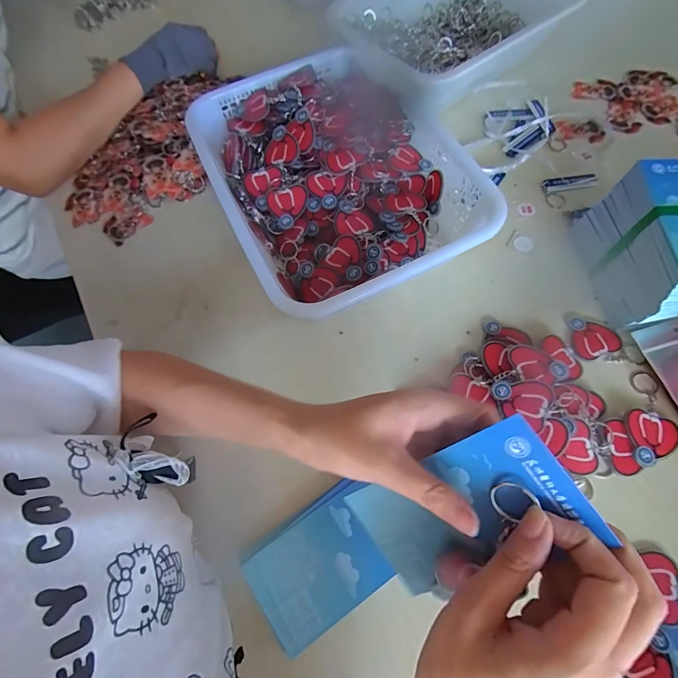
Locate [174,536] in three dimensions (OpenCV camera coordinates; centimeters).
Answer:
(-11.5, 13.7, 25.2)

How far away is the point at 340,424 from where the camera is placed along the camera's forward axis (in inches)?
8.61

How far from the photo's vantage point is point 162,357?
12.58 inches

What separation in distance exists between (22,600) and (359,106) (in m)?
0.519

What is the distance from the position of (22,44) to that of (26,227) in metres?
0.448

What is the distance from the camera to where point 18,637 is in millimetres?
155

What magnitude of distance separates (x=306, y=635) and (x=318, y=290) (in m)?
0.313

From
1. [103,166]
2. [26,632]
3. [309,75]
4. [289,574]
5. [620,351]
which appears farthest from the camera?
[103,166]

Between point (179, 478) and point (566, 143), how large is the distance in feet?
2.075

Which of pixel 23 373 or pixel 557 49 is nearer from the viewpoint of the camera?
pixel 23 373

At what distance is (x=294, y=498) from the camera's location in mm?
346

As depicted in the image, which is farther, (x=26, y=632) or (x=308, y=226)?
(x=308, y=226)

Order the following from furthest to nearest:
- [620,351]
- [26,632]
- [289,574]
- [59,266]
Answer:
[59,266]
[620,351]
[289,574]
[26,632]

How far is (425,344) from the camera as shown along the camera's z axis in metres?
0.405

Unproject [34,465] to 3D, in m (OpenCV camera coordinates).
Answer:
(-0.170, 0.071, 0.202)

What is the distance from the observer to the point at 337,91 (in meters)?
0.470

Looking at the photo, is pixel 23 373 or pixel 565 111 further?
pixel 565 111

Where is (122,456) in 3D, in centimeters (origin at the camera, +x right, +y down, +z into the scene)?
(-15.1, 8.2, 25.3)

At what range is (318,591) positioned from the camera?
0.302 m

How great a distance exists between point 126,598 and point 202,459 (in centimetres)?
13.8

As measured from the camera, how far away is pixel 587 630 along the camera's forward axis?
15.3 cm

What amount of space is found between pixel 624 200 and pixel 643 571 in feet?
1.162

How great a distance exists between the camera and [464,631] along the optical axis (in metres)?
0.172
